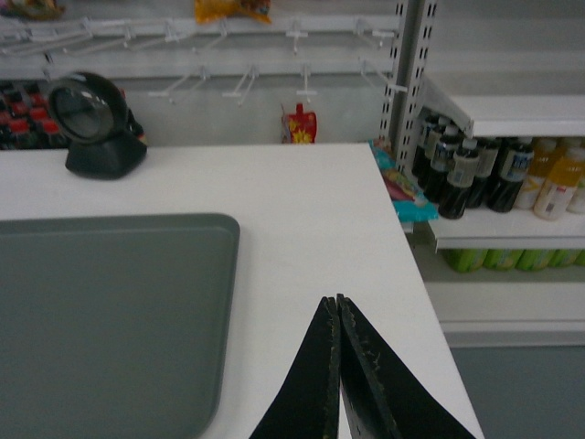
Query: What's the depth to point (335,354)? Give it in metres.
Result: 0.077
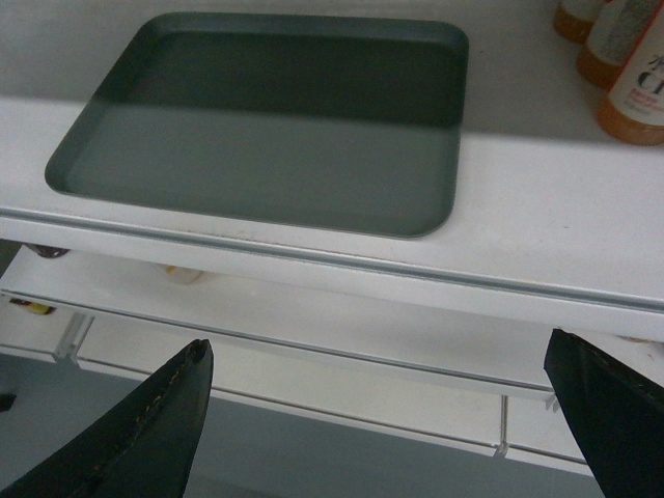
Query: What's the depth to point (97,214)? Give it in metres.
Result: 0.343
